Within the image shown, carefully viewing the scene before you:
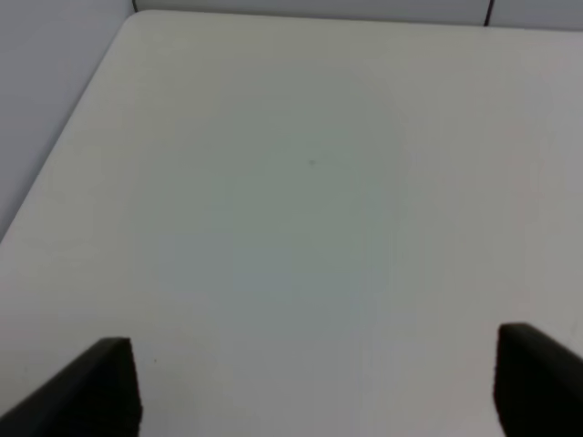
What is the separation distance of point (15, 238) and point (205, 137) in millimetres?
170

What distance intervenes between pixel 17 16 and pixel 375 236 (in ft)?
1.052

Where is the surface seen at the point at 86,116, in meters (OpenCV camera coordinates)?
(-0.184, -0.089, 0.502)

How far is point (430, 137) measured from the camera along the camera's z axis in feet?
1.565

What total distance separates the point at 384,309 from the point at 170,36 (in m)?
0.382

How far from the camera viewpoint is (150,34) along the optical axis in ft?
1.938

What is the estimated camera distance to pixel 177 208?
16.91 inches

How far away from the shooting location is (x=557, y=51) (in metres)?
0.557

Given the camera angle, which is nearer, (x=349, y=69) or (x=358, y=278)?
(x=358, y=278)

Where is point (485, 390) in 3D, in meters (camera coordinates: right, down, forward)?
(0.115, 0.103, 0.330)

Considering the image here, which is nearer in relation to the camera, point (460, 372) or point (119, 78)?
point (460, 372)

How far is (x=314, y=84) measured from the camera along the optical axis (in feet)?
1.732

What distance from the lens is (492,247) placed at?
0.399 metres

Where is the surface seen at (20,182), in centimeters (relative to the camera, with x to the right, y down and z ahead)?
(-21.6, -2.6, 44.7)

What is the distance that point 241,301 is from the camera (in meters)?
0.373

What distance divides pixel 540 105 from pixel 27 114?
0.440 m

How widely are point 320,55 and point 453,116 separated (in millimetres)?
151

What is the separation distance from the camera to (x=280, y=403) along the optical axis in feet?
1.073

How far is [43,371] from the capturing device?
34.3 cm

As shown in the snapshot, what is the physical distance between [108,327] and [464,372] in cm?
22.5

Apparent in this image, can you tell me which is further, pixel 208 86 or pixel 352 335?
pixel 208 86
